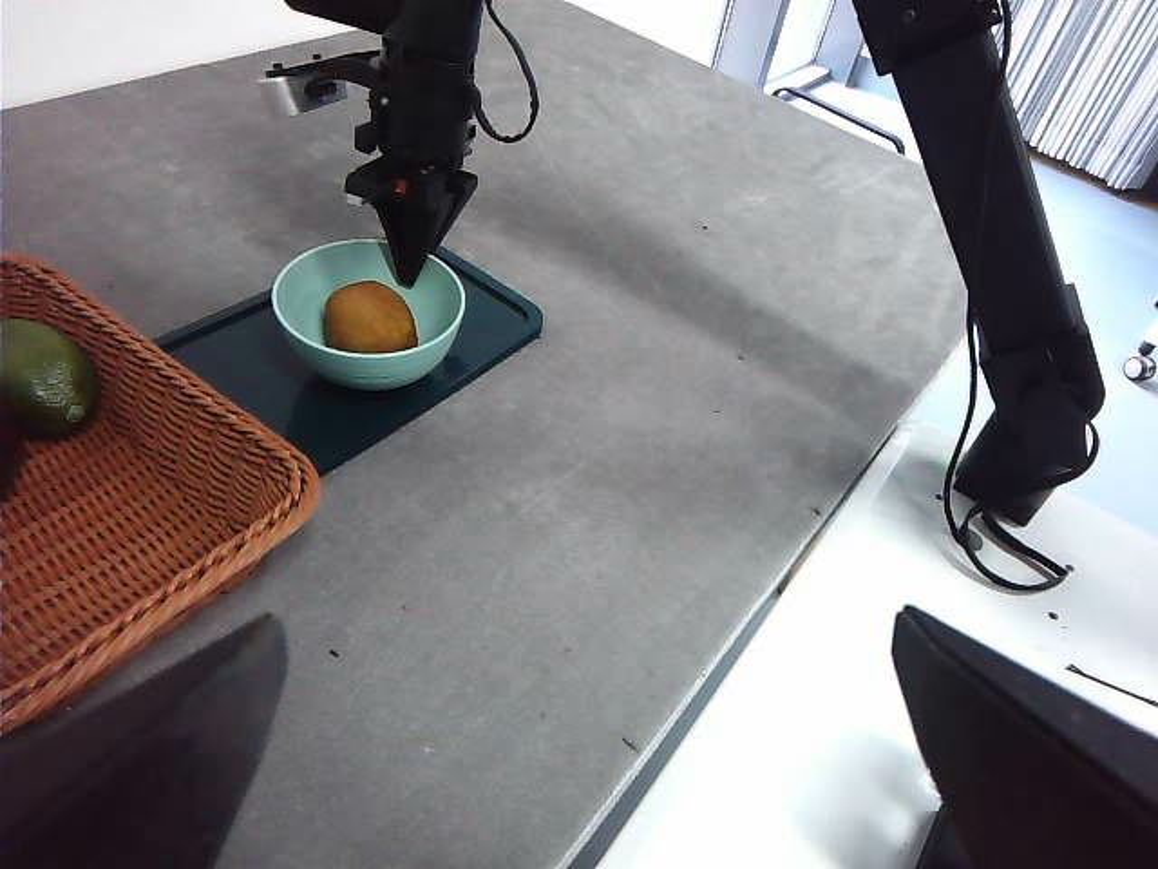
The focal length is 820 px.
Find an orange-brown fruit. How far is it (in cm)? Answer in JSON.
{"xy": [370, 317], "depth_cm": 54.1}
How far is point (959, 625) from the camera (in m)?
0.503
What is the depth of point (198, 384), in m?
0.456
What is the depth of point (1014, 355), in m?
0.512
